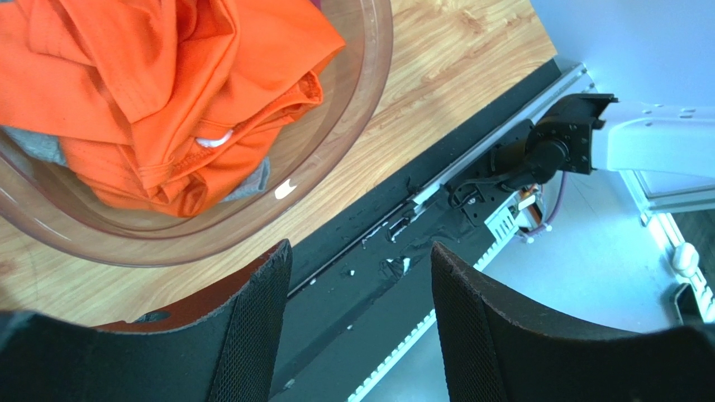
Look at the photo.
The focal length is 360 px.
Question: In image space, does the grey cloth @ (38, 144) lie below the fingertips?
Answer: No.

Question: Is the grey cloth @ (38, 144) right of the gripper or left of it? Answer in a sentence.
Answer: The grey cloth @ (38, 144) is positioned to the gripper's left.

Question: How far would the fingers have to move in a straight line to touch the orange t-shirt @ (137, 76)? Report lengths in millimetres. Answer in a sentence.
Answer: The gap from the gripper tips to the orange t-shirt @ (137, 76) is around 200 millimetres.

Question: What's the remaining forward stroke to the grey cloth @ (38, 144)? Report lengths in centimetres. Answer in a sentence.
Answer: The along-axis distance from the fingertips to the grey cloth @ (38, 144) works out to 10 centimetres.

